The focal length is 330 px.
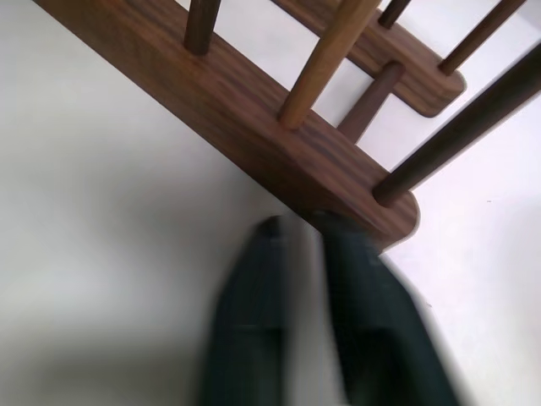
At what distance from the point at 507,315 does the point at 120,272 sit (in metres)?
0.140

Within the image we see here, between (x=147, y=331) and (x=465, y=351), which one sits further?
(x=465, y=351)

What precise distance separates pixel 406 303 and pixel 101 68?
0.418 feet

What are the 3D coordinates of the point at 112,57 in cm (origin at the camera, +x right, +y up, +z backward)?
(-5.5, 5.2, -11.8)

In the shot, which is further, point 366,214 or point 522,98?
point 366,214

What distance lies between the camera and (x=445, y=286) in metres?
0.122

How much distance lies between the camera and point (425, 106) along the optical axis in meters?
0.176

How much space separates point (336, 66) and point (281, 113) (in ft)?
0.073

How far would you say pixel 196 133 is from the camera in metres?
0.121

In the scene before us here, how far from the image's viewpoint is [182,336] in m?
0.088

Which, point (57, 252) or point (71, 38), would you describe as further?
point (71, 38)

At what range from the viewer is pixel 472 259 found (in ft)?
0.438

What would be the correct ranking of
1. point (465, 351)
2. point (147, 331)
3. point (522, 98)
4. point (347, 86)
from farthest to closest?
1. point (347, 86)
2. point (465, 351)
3. point (147, 331)
4. point (522, 98)

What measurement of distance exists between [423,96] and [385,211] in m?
0.101

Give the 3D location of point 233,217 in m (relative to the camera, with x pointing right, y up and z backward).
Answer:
(-0.011, -0.005, -0.111)

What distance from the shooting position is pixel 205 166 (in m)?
0.118

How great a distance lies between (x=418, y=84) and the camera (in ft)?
0.553

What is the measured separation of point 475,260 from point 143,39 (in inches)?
5.78

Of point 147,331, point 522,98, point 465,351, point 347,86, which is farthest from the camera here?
point 347,86

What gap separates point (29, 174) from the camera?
95 mm

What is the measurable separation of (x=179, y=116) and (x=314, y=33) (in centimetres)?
11.0

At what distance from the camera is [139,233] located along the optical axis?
98 mm

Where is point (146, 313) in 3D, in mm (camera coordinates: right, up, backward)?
(-32, -30, -89)
